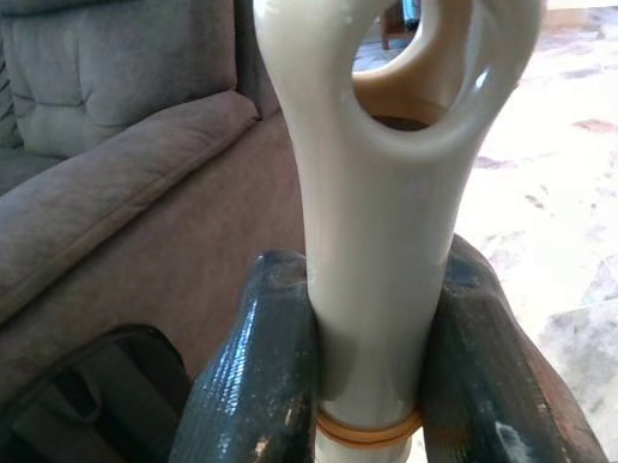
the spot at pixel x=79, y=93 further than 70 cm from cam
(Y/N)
Y
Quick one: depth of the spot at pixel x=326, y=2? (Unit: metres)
0.074
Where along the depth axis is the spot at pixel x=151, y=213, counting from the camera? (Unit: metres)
0.796
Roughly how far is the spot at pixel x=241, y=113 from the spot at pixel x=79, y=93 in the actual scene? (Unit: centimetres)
37.2
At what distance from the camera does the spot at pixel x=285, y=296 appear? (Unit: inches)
2.9
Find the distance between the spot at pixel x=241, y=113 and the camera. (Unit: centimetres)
92.0
